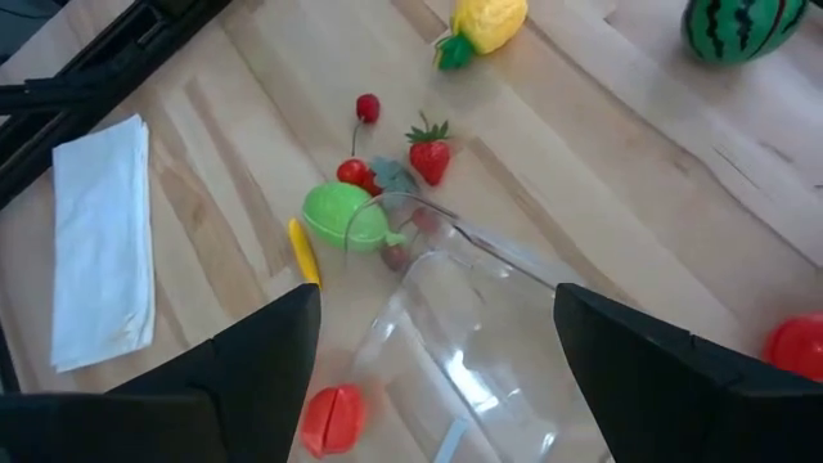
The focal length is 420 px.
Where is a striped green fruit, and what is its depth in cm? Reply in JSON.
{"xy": [733, 30], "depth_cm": 25.4}
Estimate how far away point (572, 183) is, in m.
0.31
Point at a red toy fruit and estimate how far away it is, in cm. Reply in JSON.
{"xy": [332, 423], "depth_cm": 27.3}
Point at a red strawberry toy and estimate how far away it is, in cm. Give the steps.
Location: (430, 153)
Edges: (408, 150), (450, 148)
Span in pixels = √((450 − 408)² + (150 − 148)²) = 42 px
Physical span ≈ 3.1 cm
Distance = focal length × physical span ÷ span in pixels = 420 × 3.1 ÷ 42 = 31.0 cm
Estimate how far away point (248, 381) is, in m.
0.07
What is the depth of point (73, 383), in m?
0.40
